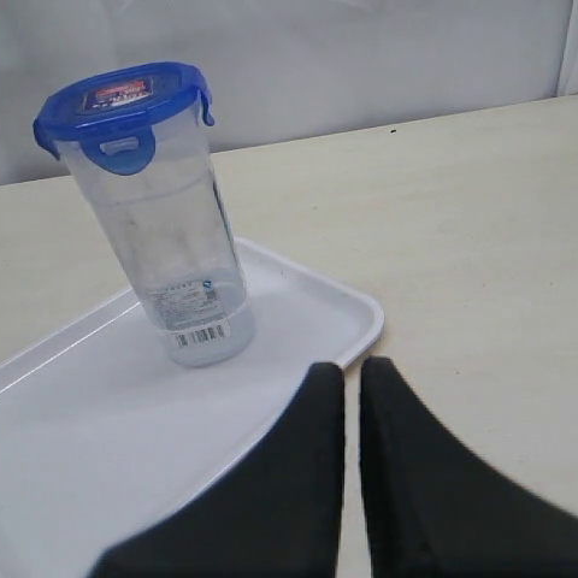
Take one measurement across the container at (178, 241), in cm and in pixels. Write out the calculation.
True span ≈ 14.8 cm
Opposite edges: (114, 71), (162, 330)
Apparent span = √((162 − 114)² + (330 − 71)²) = 263 px
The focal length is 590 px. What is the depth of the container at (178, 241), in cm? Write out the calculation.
Distance from the camera = focal length × true span ÷ apparent span = 590 × 14.8 ÷ 263 = 33.2 cm
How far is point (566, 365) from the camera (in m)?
0.347
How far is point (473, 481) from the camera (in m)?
0.071
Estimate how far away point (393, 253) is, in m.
0.465
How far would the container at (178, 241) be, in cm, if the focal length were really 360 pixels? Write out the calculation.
Distance from the camera = focal length × true span ÷ apparent span = 360 × 14.8 ÷ 263 = 20.3 cm
